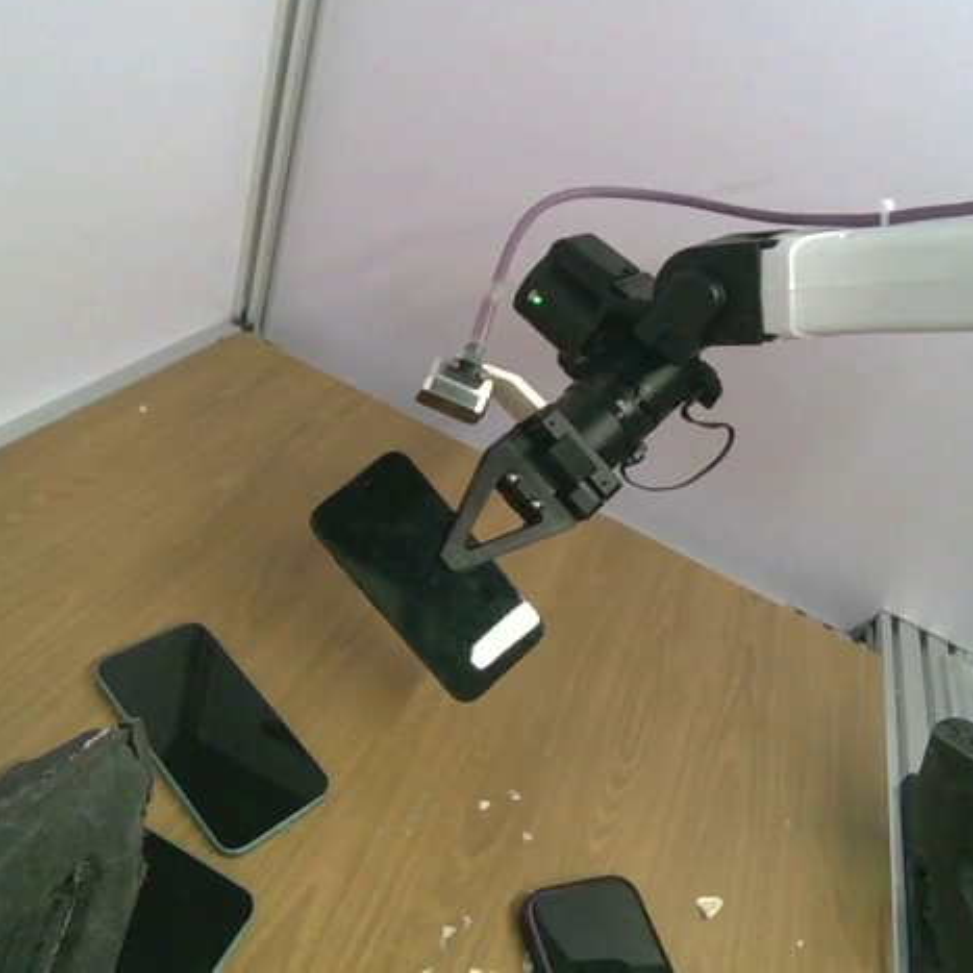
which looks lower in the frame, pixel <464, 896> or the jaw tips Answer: pixel <464, 896>
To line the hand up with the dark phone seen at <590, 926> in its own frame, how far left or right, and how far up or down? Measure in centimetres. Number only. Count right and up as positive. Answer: 3.8, -34.4
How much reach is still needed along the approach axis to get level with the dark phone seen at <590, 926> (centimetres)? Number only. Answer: 22.9
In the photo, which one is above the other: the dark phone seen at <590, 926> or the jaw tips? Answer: the jaw tips
